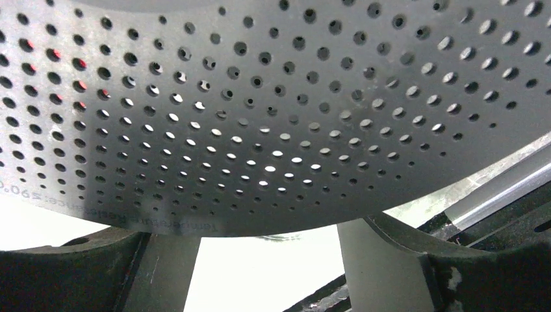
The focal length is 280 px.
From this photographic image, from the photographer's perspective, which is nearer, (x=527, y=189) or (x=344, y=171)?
(x=344, y=171)

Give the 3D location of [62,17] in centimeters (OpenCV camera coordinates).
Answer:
(-3.8, -2.4, 4.8)

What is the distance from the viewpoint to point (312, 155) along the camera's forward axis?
0.199 feet

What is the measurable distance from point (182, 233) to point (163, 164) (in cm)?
2.3

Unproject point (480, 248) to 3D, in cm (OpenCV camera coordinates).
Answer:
(11.1, 5.2, 15.5)

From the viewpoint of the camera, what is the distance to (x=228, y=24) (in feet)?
0.16

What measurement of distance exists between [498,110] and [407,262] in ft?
0.12

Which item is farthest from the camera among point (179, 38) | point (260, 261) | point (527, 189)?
point (260, 261)

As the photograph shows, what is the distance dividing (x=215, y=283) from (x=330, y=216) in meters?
0.17

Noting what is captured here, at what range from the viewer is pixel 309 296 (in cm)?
20.9

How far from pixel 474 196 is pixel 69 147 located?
17.6 centimetres

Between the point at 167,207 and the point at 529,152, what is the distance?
16.1cm

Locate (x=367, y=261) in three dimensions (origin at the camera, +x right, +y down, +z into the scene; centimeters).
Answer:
(2.7, 3.3, 8.7)

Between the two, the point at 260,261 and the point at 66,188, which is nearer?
the point at 66,188

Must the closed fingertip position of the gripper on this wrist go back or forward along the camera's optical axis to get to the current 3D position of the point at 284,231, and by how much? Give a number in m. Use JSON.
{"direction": "back", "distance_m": 0.075}

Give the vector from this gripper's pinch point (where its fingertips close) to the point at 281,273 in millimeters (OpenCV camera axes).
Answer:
(6, 63, 45)

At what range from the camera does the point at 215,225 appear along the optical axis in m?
0.07

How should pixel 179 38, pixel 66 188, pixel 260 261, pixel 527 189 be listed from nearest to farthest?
pixel 179 38, pixel 66 188, pixel 527 189, pixel 260 261

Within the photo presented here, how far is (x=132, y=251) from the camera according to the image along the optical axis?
0.07 m

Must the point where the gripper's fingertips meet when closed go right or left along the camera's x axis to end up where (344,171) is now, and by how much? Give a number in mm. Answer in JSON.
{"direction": "right", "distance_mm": 20}

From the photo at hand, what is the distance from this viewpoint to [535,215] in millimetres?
143

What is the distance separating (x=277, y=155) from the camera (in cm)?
6.3

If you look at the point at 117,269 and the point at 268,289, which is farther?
the point at 268,289

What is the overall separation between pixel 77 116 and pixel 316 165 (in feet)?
0.17

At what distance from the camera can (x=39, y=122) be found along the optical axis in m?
0.06

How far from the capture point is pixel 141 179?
6.8 cm

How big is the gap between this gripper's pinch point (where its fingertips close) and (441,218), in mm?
102
